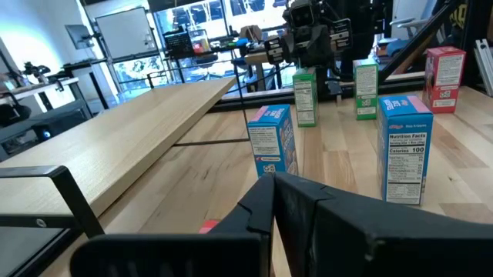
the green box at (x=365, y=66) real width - 44 mm.
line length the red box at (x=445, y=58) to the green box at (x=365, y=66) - 142 mm.
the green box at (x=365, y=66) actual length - 128 mm.
